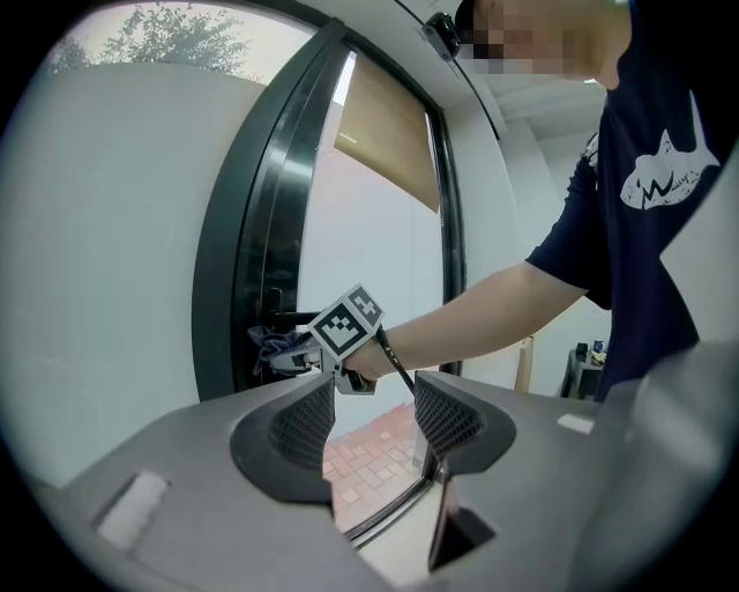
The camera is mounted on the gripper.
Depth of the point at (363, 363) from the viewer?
Roughly 23.4 cm
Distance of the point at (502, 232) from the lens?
Roughly 73.4 cm
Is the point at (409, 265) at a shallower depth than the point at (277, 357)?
No
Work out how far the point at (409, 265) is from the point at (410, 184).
Roughly 34.3 cm
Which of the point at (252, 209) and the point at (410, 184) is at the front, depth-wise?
The point at (252, 209)
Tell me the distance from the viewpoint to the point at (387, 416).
Roughly 53.2 cm
